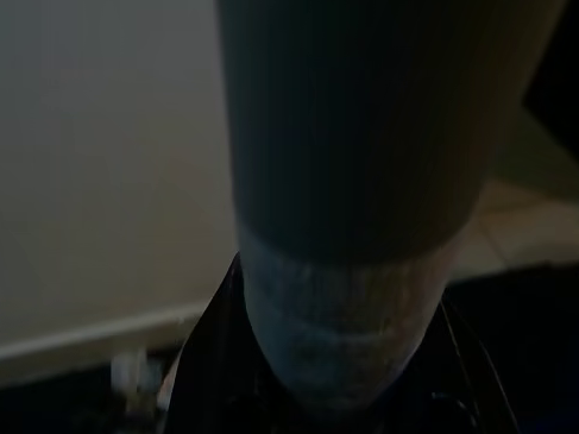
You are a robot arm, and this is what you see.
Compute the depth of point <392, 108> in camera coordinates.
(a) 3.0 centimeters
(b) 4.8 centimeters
b

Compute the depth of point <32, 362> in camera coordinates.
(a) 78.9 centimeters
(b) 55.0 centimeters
a

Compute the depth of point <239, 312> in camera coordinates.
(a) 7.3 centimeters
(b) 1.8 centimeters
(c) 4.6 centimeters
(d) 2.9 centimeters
a

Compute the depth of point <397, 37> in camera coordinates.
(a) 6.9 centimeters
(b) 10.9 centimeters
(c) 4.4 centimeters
c

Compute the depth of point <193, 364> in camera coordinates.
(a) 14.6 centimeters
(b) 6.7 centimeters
b

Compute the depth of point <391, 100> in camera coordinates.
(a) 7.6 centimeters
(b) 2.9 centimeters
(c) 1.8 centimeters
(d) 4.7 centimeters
d

